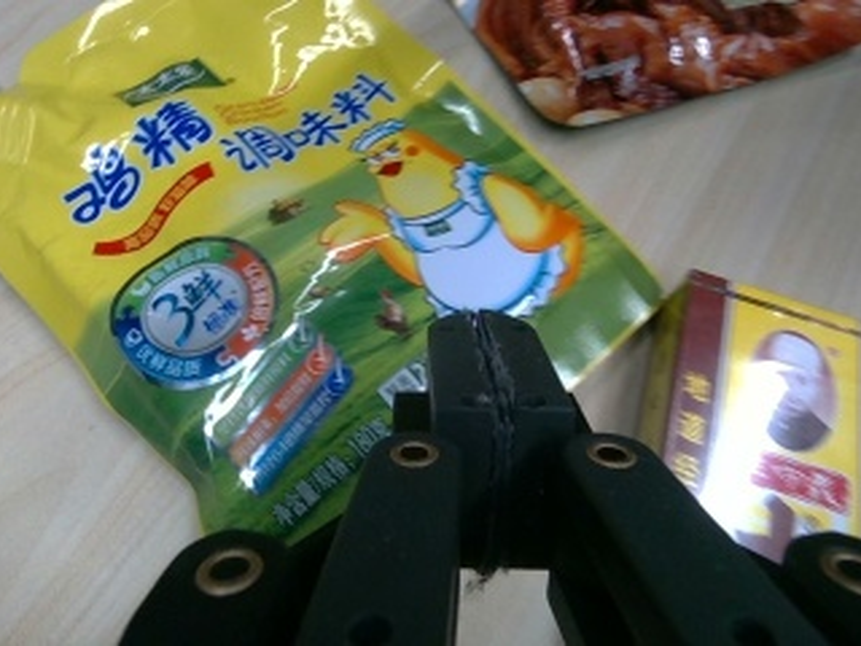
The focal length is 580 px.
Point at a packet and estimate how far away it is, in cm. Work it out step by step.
Pixel: (251, 195)
Endpoints: (94, 386), (464, 87)
Size in pixels = sqrt((464 - 94)**2 + (386 - 87)**2) = 476 px
Actual size ~ 14.5 cm
Distance = focal length * actual size / size in pixels = 580 * 14.5 / 476 = 17.7 cm
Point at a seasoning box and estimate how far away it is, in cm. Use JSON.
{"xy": [776, 386], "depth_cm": 14.5}
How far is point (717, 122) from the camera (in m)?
0.217
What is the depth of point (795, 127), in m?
0.219
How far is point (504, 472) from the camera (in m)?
0.077
